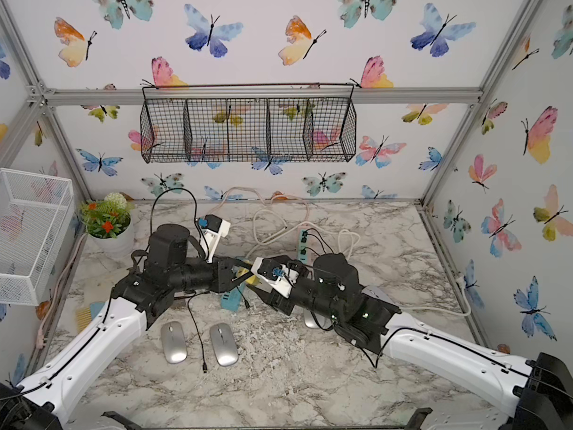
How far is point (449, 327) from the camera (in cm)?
94.3
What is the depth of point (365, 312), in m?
0.588
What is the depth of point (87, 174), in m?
1.179
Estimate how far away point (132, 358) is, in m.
0.895
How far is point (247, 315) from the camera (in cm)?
96.4
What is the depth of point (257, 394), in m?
0.838
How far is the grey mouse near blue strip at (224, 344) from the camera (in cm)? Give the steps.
Real span ~ 11.1 cm
Endpoints: (219, 322), (229, 366)
Span in the image = sqrt((229 - 219)**2 + (366 - 322)**2) = 45 px
Focal length ~ 350 px
Depth = focal length * real span / span in the image = 350 * 11.1 / 45 = 86.3 cm
